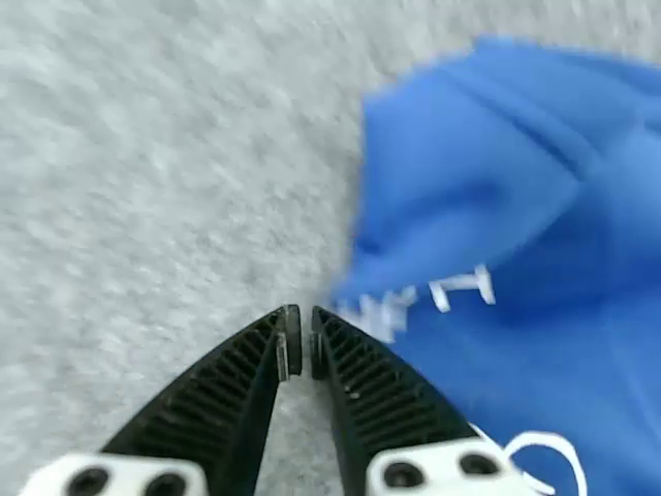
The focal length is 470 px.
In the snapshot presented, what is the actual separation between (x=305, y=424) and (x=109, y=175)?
9.3 centimetres

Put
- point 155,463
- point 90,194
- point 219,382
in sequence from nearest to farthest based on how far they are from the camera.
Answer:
point 155,463
point 219,382
point 90,194

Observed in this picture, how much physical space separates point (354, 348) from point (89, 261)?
3.00 inches

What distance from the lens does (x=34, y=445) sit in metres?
0.135

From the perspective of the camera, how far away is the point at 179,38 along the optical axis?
0.410ft

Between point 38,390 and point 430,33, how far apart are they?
149 mm

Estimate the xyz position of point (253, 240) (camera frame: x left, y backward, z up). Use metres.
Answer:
(0.018, -0.133, 0.000)

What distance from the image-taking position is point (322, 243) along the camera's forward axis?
135 mm

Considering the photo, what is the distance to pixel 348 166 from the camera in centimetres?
13.3

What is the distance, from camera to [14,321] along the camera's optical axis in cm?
12.8

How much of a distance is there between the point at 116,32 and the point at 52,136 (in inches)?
1.27

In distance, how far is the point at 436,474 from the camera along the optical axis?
0.233 ft

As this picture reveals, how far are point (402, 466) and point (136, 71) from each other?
11.3cm

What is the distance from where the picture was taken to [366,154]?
0.444 ft

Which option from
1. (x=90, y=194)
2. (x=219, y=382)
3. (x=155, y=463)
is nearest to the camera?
(x=155, y=463)

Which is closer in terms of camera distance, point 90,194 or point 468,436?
point 468,436

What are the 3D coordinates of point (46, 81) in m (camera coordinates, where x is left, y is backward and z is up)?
(0.071, -0.123, 0.042)

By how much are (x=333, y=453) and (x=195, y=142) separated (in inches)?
4.06

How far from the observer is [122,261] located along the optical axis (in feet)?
0.428

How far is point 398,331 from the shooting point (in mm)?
138

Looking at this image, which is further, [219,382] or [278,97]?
[278,97]

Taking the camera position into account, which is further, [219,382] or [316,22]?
[316,22]

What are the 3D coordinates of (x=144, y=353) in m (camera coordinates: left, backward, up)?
(0.050, -0.134, -0.032)
